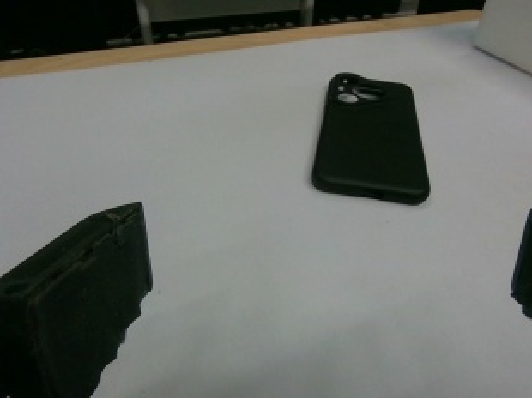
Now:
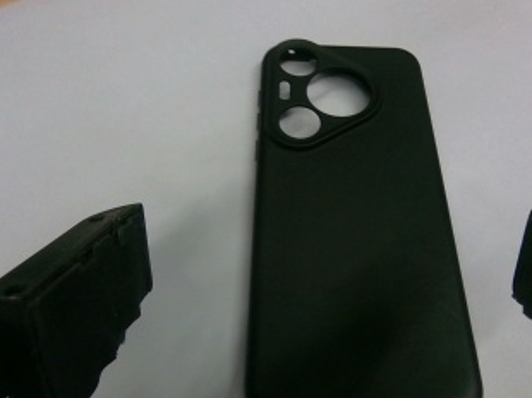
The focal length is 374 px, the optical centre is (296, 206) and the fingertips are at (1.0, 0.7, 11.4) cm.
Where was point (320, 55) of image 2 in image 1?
[360, 80]
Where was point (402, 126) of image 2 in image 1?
[399, 106]
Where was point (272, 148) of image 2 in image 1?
[332, 104]
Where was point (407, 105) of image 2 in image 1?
[403, 101]
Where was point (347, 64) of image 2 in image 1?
[374, 83]
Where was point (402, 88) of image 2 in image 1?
[401, 97]
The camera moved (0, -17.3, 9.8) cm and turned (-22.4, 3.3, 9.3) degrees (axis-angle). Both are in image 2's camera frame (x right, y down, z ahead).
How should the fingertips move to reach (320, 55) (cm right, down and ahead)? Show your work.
Same point in image 1: (360, 80)
Lens distortion: small
Without the rotation = (360, 80) rotated by (22.4, -3.3, -9.3) degrees = (311, -127)
Parallax in y = -127 - 55 = -182 px
Pixels from centre = -127 - 206 = -333 px
Depth = (focal length * move down - pixels from centre * move ahead) / parallax = (374 * (-17.3) - (-333) * 9.8) / (-182) = (-6470.2 - (-3263.4)) / (-182) = -3206.8 / (-182) = 17.6 cm
Right of the camera = (x - centre x) * depth / focal length = (320 - 296) * 17.6 / 374 = 1.1 cm
Down from the camera = (y - centre y) * depth / focal length = (55 - 206) * 17.6 / 374 = -7.1 cm
From the fingertips = (right, down, depth) - fingertips = (1.1, -7.1, 17.6) - (1.0, 0.7, 11.4) = (0.1, -7.8, 6.2) cm
Between the fingers? no
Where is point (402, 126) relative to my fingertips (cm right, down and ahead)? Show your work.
Same point in image 1: (399, 106)
Lens distortion: small
Without the rotation = (399, 106) rotated by (22.4, -3.3, -9.3) degrees = (362, -95)
Parallax in y = -95 - 126 = -221 px
Pixels from centre = -95 - 206 = -301 px
Depth = (focal length * move down - pixels from centre * move ahead) / parallax = (374 * (-17.3) - (-301) * 9.8) / (-221) = (-6470.2 - (-2949.8)) / (-221) = -3520.4 / (-221) = 15.9 cm
Right of the camera = (x - centre x) * depth / focal length = (402 - 296) * 15.9 / 374 = 4.5 cm
Down from the camera = (y - centre y) * depth / focal length = (126 - 206) * 15.9 / 374 = -3.4 cm
From the fingertips = (right, down, depth) - fingertips = (4.5, -3.4, 15.9) - (1.0, 0.7, 11.4) = (3.5, -4.1, 4.5) cm
Between the fingers? no
